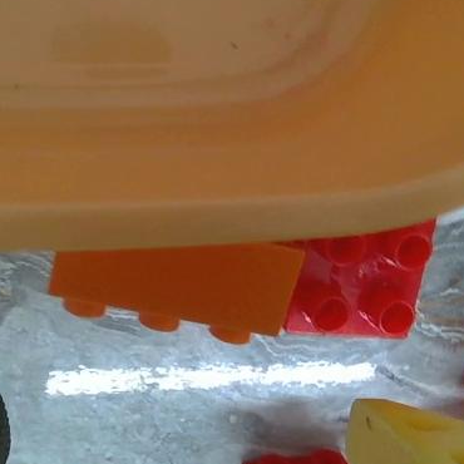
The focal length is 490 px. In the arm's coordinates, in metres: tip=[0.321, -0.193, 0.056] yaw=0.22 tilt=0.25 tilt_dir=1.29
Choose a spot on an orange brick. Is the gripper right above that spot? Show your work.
Orange brick: at (179, 286)
Spot straight below the gripper: (154, 338)
Gap right in the image: about 0.003 m
Gap up in the image: about 0.026 m
Image right, in the arm's axes = (cos(yaw), sin(yaw)) = (cos(0.22), sin(0.22)) = (0.976, 0.218)
Image up, in the arm's axes = (-sin(yaw), cos(yaw)) = (-0.218, 0.976)
Move = gap right * image right + gap up * image up = 0.003 * (0.976, 0.218) + 0.026 * (-0.218, 0.976) = (-0.003, 0.026) m
Goal = tip + move = (0.321, -0.193) + (-0.003, 0.026) = (0.318, -0.167) m
Distance to move = sqrt((-0.003)^2 + 0.026^2) = 0.026 m
Lined up (within 0.02 m)? 0.026 >= 0.02, so no
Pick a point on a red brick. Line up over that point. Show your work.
Red brick: at (361, 280)
Spot straight below the gripper: (154, 338)
Gap right in the image: about 0.047 m
Gap up in the image: about 0.021 m
Image right, in the arm's axes = (cos(yaw), sin(yaw)) = (cos(0.22), sin(0.22)) = (0.976, 0.218)
Image up, in the arm's axes = (-sin(yaw), cos(yaw)) = (-0.218, 0.976)
Move = gap right * image right + gap up * image up = 0.047 * (0.976, 0.218) + 0.021 * (-0.218, 0.976) = (0.041, 0.031) m
Goal = tip + move = (0.321, -0.193) + (0.041, 0.031) = (0.362, -0.162) m
Distance to move = sqrt(0.041^2 + 0.031^2) = 0.051 m
Already lined up (within 0.02 m)? 0.051 >= 0.02, so no
